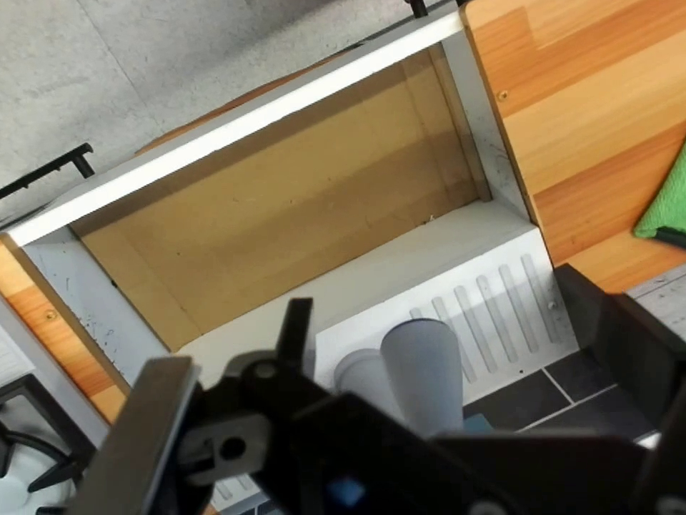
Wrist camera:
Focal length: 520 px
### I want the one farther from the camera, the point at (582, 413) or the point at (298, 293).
point at (298, 293)

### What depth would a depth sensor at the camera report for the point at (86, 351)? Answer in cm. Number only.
37.0

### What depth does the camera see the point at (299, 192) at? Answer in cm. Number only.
43.5

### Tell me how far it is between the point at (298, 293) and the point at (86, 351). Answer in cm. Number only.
16.8

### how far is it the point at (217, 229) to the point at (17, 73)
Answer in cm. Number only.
59.2

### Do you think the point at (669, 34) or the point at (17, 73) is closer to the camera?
point at (669, 34)

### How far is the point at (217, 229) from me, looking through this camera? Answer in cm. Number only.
43.8

